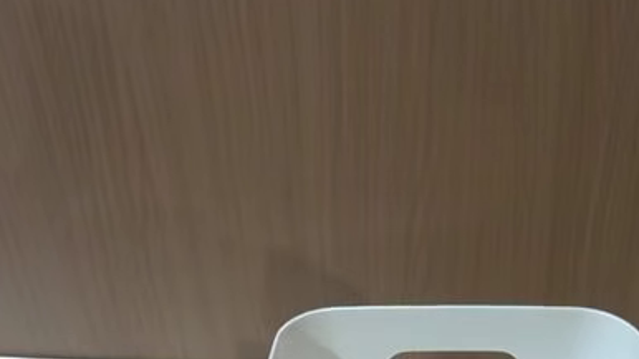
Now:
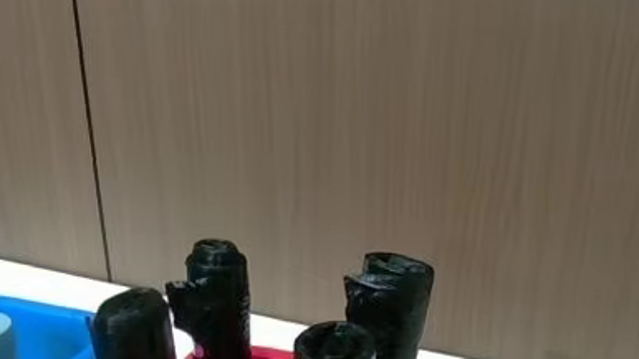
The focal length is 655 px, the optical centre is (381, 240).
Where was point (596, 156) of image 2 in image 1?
[227, 97]
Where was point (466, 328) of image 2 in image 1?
[135, 324]
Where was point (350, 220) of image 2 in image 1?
out of view
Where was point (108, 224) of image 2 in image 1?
out of view
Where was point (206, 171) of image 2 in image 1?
out of view
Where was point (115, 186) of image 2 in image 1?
out of view
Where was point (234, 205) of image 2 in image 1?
out of view
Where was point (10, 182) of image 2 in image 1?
out of view
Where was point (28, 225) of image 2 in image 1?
out of view
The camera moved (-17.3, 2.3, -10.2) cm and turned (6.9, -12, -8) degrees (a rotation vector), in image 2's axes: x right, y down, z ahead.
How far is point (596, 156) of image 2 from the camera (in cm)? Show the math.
Match in image 1: (227, 97)
Lens distortion: small
With the camera's turn undone = (227, 97) rotated by (-6.9, 12, 8) degrees = (383, 171)
Disparity in x = 383 - 596 = -213 px
Pixels from centre = 383 - 381 = 2 px
Depth = (focal length * move right - pixels from centre * move ahead) / disparity = (655 * (-17.3) - 2 * (-10.2)) / (-213) = (-11331.5 - (-20.4)) / (-213) = -11311.1 / (-213) = 53.1 cm
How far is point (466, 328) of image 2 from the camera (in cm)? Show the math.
Match in image 1: (135, 324)
Lens distortion: small
With the camera's turn undone = (135, 324) rotated by (-6.9, 12, 8) degrees = (265, 374)
Disparity in x = 265 - 466 = -201 px
Pixels from centre = 265 - 381 = -116 px
Depth = (focal length * move right - pixels from centre * move ahead) / disparity = (655 * (-17.3) - (-116) * (-10.2)) / (-201) = (-11331.5 - 1183.2) / (-201) = -12514.7 / (-201) = 62.3 cm
